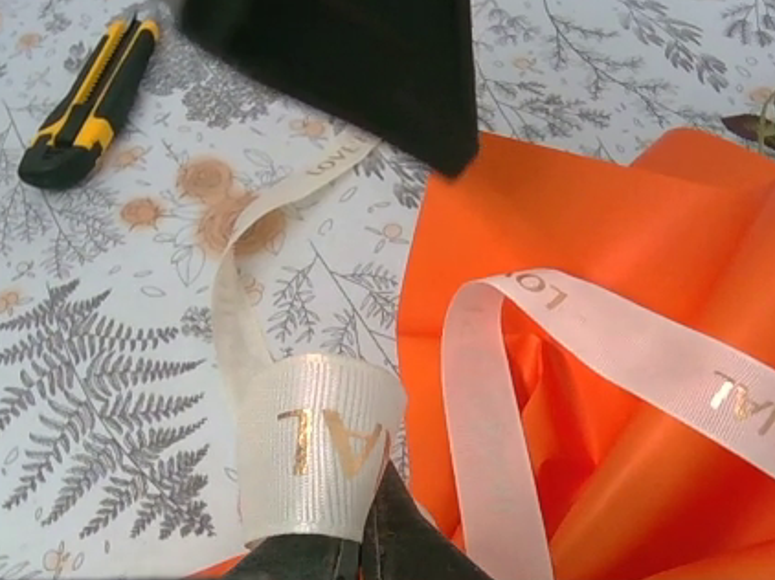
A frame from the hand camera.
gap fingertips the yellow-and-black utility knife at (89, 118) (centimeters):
33.5
